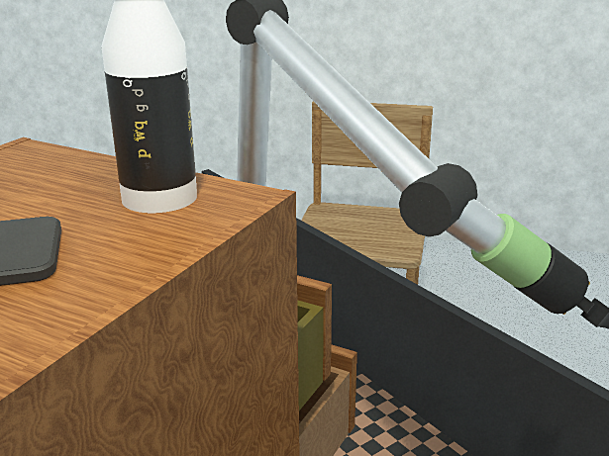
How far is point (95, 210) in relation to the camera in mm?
459

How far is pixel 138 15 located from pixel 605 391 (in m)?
0.807

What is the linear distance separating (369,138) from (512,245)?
0.569ft

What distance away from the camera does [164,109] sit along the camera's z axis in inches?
16.88

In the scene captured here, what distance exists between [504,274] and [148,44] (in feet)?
1.422

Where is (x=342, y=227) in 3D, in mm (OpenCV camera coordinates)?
(131, -3, 2475)

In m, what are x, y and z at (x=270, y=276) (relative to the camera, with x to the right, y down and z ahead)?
(-0.023, 0.033, 0.476)

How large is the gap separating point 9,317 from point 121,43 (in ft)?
0.556

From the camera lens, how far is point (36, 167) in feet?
1.741

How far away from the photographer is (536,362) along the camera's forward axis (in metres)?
1.011

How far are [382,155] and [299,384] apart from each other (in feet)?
0.793

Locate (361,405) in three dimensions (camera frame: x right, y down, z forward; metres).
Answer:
(0.091, 0.280, 1.117)

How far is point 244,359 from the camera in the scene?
18.32 inches

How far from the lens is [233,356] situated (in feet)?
1.481

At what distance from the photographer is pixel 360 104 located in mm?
735

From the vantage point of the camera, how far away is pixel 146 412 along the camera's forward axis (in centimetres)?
37.8

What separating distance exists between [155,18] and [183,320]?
0.176 meters

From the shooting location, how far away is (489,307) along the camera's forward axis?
2858 mm
